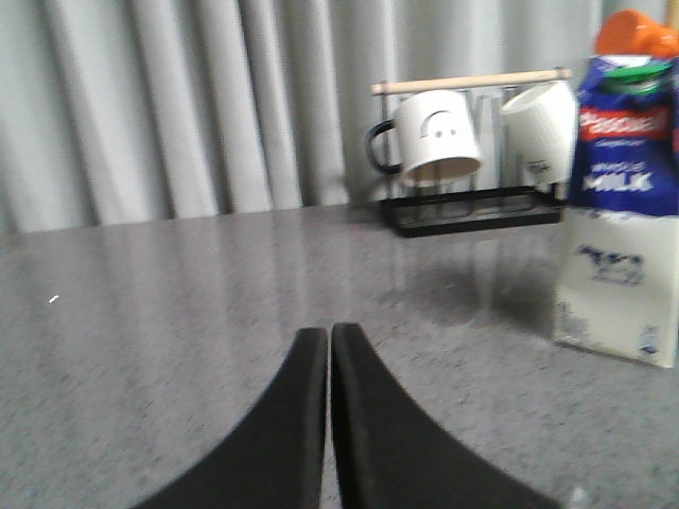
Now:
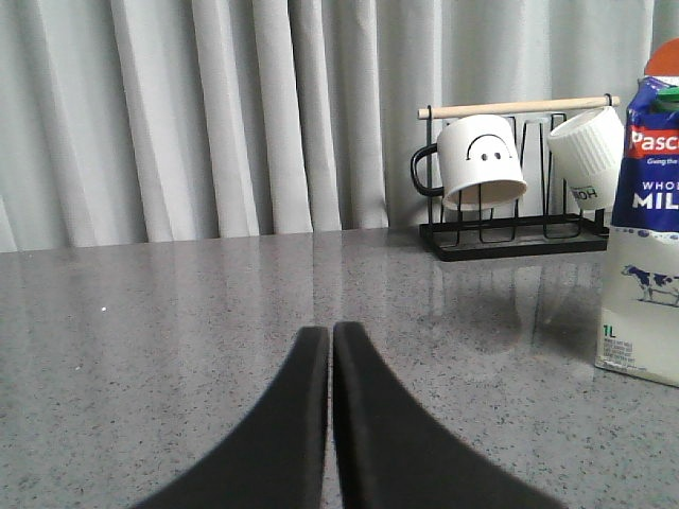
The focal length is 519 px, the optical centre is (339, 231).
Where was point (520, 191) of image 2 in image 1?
[476, 166]
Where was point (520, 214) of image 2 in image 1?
[476, 188]
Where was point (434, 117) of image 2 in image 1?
[389, 92]
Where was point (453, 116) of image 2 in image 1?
[408, 91]
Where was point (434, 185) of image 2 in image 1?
[391, 161]
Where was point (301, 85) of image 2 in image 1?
[255, 58]
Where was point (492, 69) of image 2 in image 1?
[448, 42]
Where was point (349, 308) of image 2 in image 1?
[312, 289]
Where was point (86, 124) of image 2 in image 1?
[24, 101]
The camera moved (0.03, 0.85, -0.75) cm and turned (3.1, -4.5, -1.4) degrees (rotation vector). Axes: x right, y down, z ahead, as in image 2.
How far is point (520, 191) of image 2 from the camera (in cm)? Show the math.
In image 1: (476, 166)
Lens distortion: small
Without the rotation = (476, 166) rotated by (-3.1, 4.5, 1.4) degrees = (521, 197)
Parallax in y = 197 - 191 = 6 px, too small to triangulate
Depth by eye ≈ 60.5 cm
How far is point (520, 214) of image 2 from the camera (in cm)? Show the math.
In image 1: (476, 188)
Lens distortion: small
Without the rotation = (476, 188) rotated by (-3.1, 4.5, 1.4) degrees = (521, 219)
Parallax in y = 219 - 214 = 5 px, too small to triangulate
Depth by eye ≈ 73.6 cm
